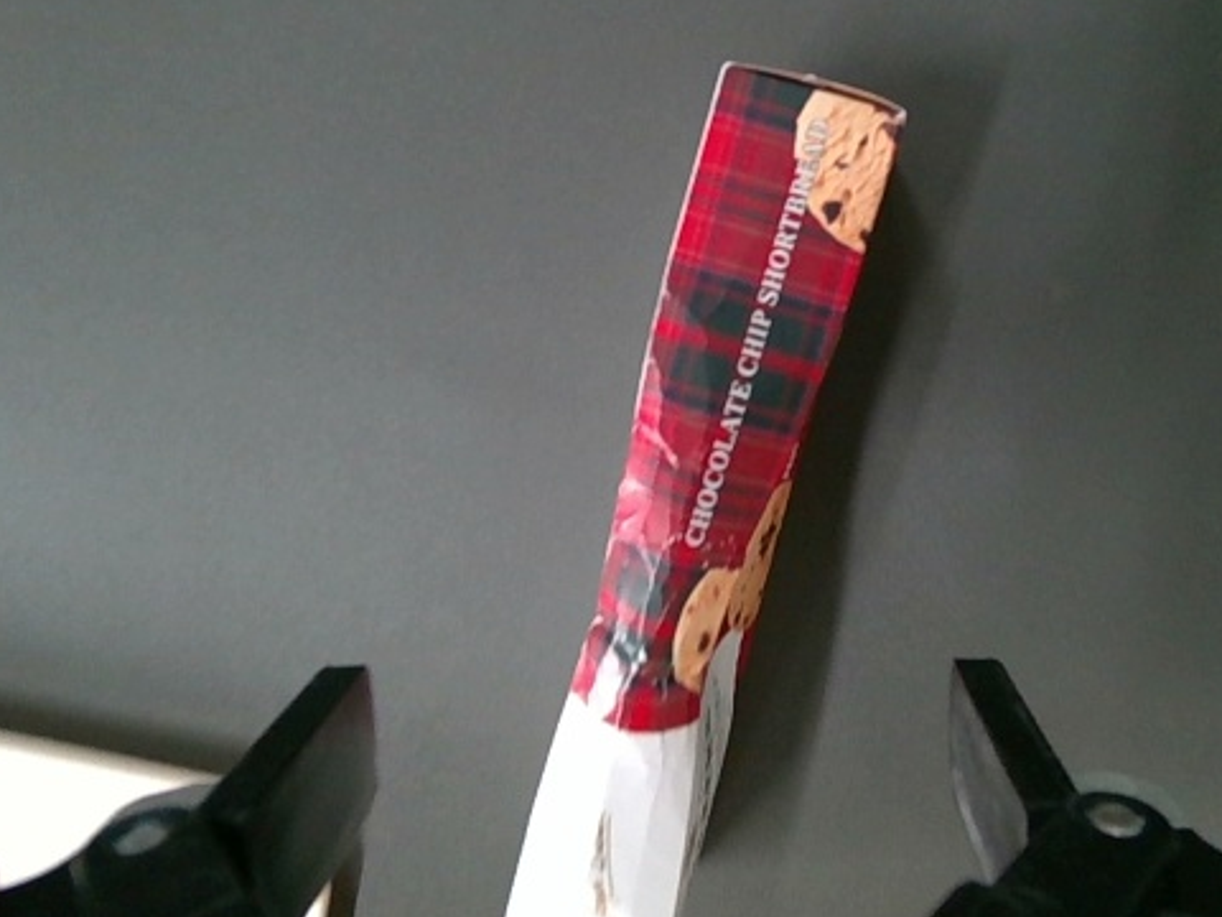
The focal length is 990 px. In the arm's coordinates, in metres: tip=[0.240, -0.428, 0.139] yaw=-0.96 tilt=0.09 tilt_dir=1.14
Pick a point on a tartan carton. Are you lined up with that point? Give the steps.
Tartan carton: pixel (744, 413)
Going straight down, the gripper lands at: (678, 579)
Error right in the image ≈ 0.015 m
Error up in the image ≈ 0.035 m
Image right, in the arm's axes = (cos(yaw), sin(yaw)) = (cos(-0.96), sin(-0.96)) = (0.574, -0.819)
Image up, in the arm's axes = (-sin(yaw), cos(yaw)) = (0.819, 0.574)
Move = error right · image right + error up · image up = 0.015 · (0.574, -0.819) + 0.035 · (0.819, 0.574) = (0.037, 0.008) m
New position = tip + move = (0.240, -0.428) + (0.037, 0.008) = (0.277, -0.420) m
Length of the move = √(0.037² + 0.008²) = 0.038 m
Lined up (within 0.02 m)? 0.038 ≥ 0.02, so no
